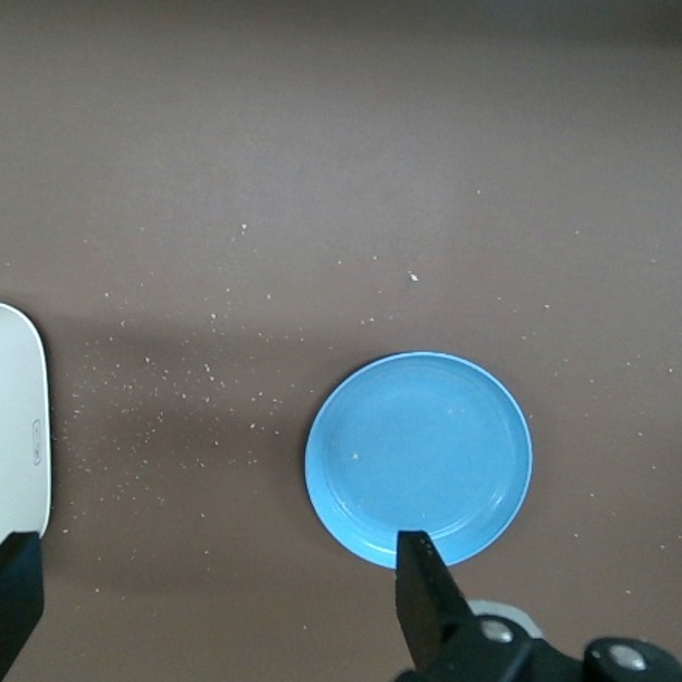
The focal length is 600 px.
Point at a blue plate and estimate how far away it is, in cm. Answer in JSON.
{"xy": [417, 445], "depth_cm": 53.8}
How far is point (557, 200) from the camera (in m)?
0.521
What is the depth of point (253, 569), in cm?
55.6
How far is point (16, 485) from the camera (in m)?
0.456
